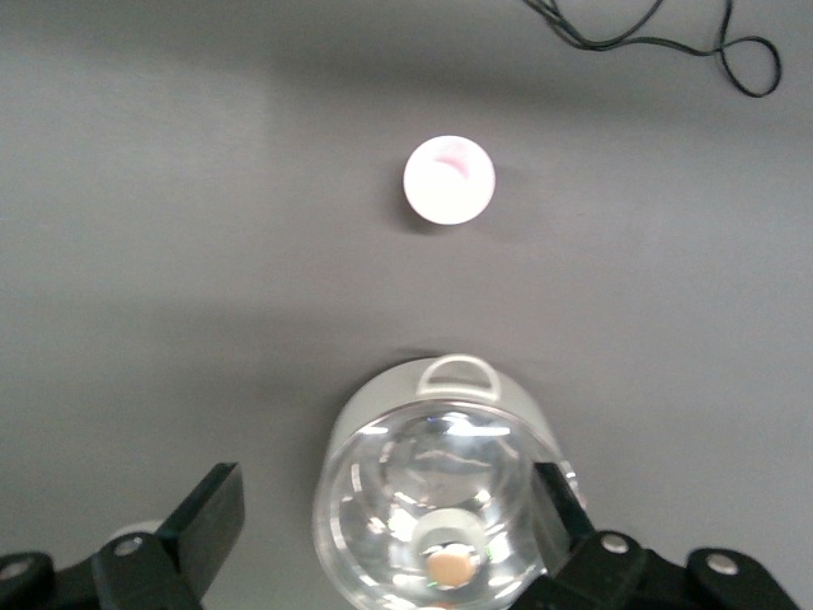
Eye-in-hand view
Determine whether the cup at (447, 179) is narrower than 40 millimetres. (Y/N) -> N
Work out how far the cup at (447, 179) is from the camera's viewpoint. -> I'd estimate 20.1 inches.
